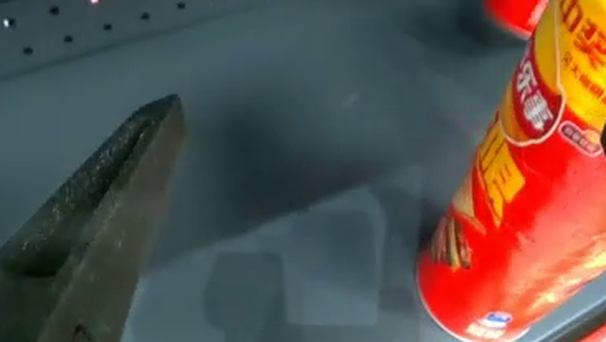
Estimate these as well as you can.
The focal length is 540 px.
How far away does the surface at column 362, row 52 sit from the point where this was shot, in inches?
14.5 in
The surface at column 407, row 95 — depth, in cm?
35.1 cm
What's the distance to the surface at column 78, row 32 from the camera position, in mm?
344 mm
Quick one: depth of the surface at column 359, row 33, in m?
0.376 m
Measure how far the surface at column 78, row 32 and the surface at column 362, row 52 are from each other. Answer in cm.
18.2 cm
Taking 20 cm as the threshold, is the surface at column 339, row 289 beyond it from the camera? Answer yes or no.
Yes
